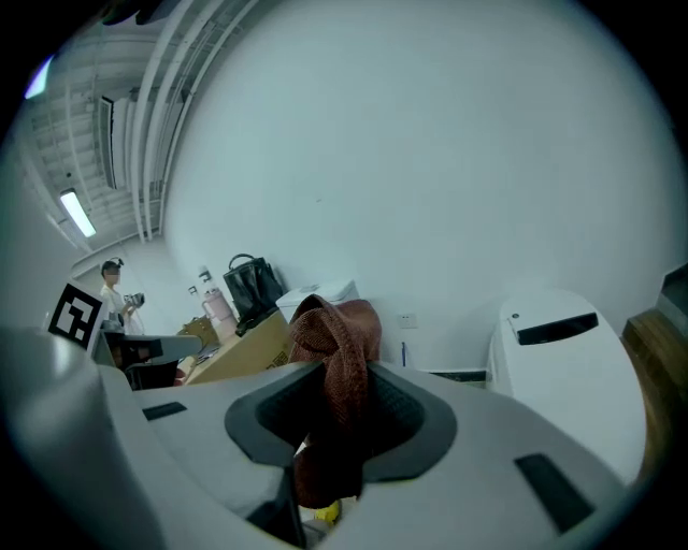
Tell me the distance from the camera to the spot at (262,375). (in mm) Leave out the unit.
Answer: 73
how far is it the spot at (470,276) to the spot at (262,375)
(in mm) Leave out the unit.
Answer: 635
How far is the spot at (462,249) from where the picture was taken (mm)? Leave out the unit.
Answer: 464
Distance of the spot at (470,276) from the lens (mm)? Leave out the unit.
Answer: 482
